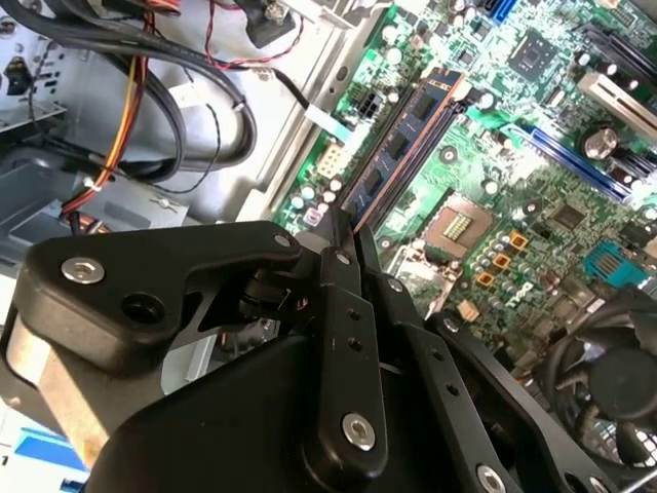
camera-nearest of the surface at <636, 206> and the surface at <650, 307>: surface at <650, 307>
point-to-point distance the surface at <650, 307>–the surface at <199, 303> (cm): 27
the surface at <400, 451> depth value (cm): 7
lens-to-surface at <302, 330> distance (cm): 10
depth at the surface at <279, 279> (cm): 11
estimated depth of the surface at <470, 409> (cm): 8
